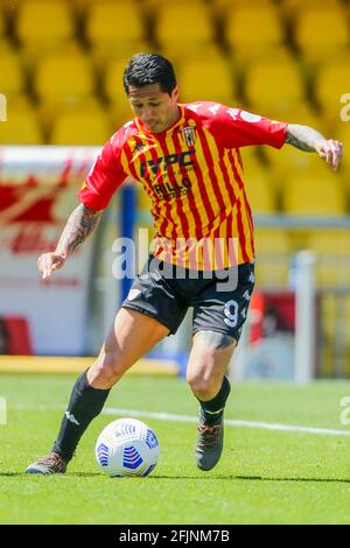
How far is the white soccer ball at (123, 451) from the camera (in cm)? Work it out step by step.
Endpoints: (94, 448), (160, 448)
Physical size ≈ 31.5 cm
Size in pixels = 160 - 94 = 66 px
Focal length ≈ 1300 px
Depth = focal length × physical size / size in pixels = 1300 × 31.5 / 66 = 620.5 cm
